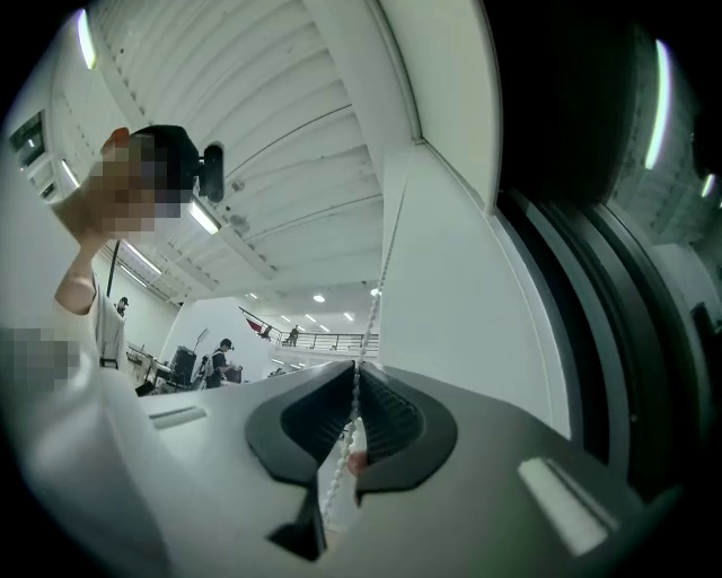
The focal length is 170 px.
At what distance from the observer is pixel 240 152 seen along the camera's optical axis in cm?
100.3

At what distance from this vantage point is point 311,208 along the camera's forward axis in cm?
145.7

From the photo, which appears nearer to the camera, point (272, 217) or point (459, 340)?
point (459, 340)

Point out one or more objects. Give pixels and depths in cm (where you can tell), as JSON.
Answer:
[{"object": "white wall", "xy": [451, 282], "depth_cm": 23.0}, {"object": "bead chain", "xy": [372, 313]}]

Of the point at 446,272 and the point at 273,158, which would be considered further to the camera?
the point at 273,158

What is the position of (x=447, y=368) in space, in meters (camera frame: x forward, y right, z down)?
(0.174, 0.103, 0.097)

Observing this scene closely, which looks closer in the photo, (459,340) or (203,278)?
(459,340)

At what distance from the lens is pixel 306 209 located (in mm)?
1469

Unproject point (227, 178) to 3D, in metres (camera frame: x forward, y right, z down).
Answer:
(1.191, -1.224, -0.988)

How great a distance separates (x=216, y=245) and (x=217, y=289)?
50.66 inches

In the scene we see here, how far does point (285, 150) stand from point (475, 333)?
1530 mm

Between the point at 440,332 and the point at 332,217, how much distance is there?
1.531 metres

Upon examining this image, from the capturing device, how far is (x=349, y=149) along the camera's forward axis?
101.4cm

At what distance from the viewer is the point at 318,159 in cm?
108.8

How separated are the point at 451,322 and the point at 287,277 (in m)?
2.285

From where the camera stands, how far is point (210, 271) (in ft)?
8.411

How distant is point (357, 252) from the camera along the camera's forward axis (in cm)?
186.4

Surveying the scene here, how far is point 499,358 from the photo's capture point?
0.152 metres
